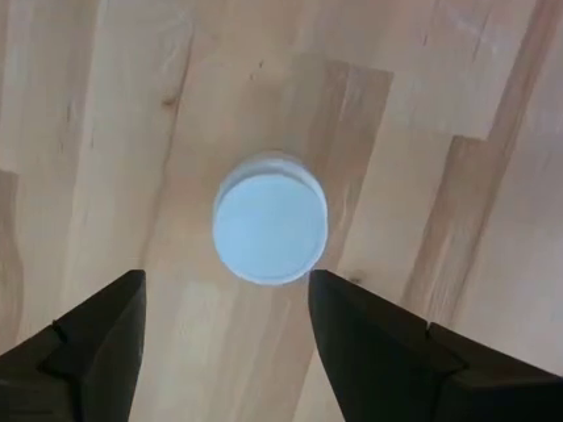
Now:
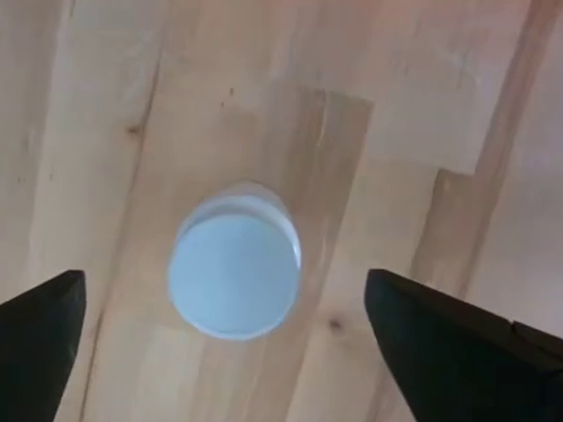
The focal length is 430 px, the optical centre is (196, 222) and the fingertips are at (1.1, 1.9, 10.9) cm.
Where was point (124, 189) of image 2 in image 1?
[160, 159]
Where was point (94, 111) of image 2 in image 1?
[131, 85]
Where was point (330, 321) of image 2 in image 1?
[351, 274]
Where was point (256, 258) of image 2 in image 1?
[290, 212]
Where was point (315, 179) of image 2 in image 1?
[337, 145]
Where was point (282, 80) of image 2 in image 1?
[307, 54]
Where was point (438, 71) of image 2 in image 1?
[456, 41]
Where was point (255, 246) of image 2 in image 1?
[289, 203]
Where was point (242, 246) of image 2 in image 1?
[277, 202]
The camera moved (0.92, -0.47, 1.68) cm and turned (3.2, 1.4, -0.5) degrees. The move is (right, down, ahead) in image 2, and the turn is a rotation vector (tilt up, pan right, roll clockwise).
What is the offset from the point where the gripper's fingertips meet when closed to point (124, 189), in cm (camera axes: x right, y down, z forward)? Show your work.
Match in image 1: (160, 159)
Lens distortion: small
With the camera's turn undone = (160, 159) rotated by (-3.2, -1.4, 0.5) degrees = (150, 183)
Shift in x = 150 - 124 = 26 px
Pixels from centre = 150 - 196 = -46 px
Depth = (focal length × move right - pixels from centre × move ahead) / shift = (430 × 0.92 - (-46) × 1.68) / 26 = (395.6 - (-77.28)) / 26 = 472.88 / 26 = 18.2 cm
Right of the camera = (x - centre x) × depth / focal length = (124 - 196) × 18.2 / 430 = -3.0 cm
Down from the camera = (y - centre y) × depth / focal length = (189 - 222) × 18.2 / 430 = -1.4 cm
Offset = (right, down, depth) - fingertips = (-3.0, -1.4, 18.2) - (1.1, 1.9, 10.9) = (-4.1, -3.3, 7.3) cm
Would closing now pinch that exact spot? no
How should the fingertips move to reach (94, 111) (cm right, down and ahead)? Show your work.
Match in image 1: (131, 85)
Lens distortion: small
With the camera's turn undone = (131, 85) rotated by (-3.2, -1.4, 0.5) degrees = (122, 110)
Shift in x = 122 - 94 = 28 px
Pixels from centre = 122 - 196 = -74 px
Depth = (focal length × move right - pixels from centre × move ahead) / shift = (430 × 0.92 - (-74) × 1.68) / 28 = (395.6 - (-124.32)) / 28 = 519.92 / 28 = 18.6 cm
Right of the camera = (x - centre x) × depth / focal length = (94 - 196) × 18.6 / 430 = -4.4 cm
Down from the camera = (y - centre y) × depth / focal length = (111 - 222) × 18.6 / 430 = -4.8 cm
Offset = (right, down, depth) - fingertips = (-4.4, -4.8, 18.6) - (1.1, 1.9, 10.9) = (-5.5, -6.7, 7.7) cm
Would closing now pinch that exact spot? no
